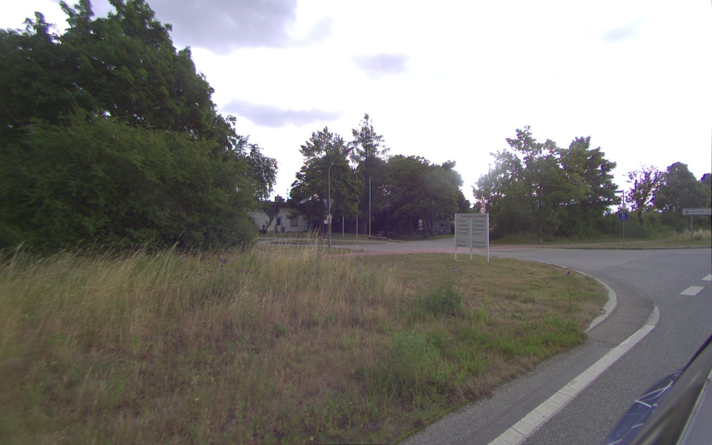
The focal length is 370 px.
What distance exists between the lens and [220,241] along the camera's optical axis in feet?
39.7

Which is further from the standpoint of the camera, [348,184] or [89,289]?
[348,184]

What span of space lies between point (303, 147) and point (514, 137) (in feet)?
75.1

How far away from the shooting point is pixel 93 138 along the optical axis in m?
10.6

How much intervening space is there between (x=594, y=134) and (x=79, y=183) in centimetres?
4261

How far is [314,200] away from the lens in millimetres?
33399

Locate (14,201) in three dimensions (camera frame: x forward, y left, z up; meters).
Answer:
(9.52, 8.71, 0.43)

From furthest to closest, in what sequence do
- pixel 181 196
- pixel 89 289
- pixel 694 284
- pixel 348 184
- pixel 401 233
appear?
pixel 401 233, pixel 348 184, pixel 181 196, pixel 694 284, pixel 89 289

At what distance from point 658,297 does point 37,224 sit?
48.6ft

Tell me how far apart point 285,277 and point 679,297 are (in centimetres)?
781

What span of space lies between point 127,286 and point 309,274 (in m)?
3.24

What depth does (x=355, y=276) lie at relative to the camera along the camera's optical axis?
312 inches

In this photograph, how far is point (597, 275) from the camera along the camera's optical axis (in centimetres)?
959

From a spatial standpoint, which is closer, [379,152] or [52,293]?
[52,293]

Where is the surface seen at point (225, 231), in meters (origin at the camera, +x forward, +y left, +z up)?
(12.14, 4.15, -0.44)

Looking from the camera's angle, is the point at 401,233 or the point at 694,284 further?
the point at 401,233

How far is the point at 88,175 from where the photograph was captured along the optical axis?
1004 cm

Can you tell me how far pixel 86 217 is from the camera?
34.1 feet

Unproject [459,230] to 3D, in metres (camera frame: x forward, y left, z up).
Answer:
(14.25, -4.19, -0.47)

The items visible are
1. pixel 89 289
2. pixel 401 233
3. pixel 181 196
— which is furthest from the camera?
pixel 401 233

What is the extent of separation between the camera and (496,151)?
115ft

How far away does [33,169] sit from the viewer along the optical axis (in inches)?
366

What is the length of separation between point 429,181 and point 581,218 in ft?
82.8
